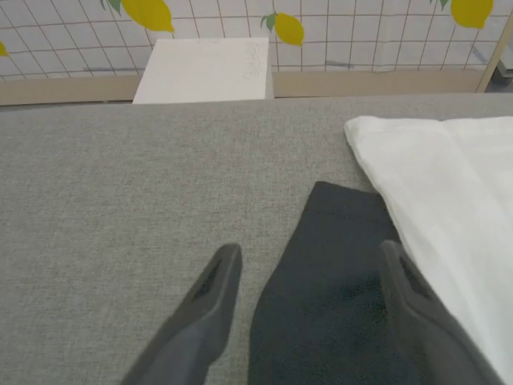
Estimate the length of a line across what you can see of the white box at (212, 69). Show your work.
Physical span ~ 23.1 cm
Edges: (144, 71), (270, 69)
Apparent span = sqrt((270 - 144)**2 + (71 - 69)**2) = 126 px
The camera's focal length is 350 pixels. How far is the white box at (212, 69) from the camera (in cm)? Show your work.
Depth = focal length * physical span / apparent span = 350 * 23.1 / 126 = 64.2 cm
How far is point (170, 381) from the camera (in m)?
0.068
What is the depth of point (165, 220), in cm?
19.4
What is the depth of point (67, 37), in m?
0.681
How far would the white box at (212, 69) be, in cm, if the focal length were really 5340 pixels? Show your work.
Depth = focal length * physical span / apparent span = 5340 * 23.1 / 126 = 979.0 cm
